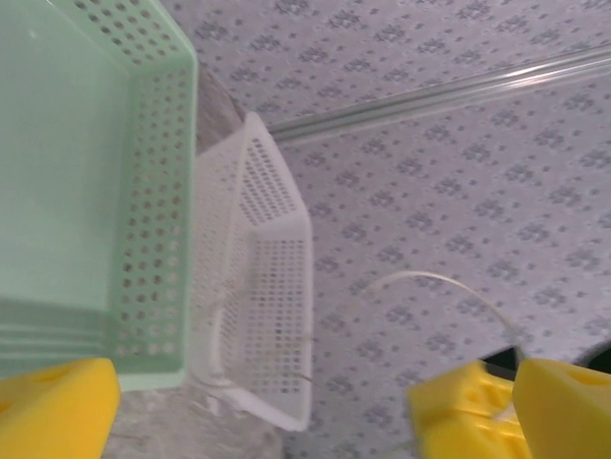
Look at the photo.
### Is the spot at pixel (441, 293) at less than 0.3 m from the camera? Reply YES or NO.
NO

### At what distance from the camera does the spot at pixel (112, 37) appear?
Around 0.389 m.

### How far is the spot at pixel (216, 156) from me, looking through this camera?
Its depth is about 0.499 m.

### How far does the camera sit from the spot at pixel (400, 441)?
The depth is 0.700 m.

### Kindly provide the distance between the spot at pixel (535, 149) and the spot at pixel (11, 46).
Approximately 0.791 m.

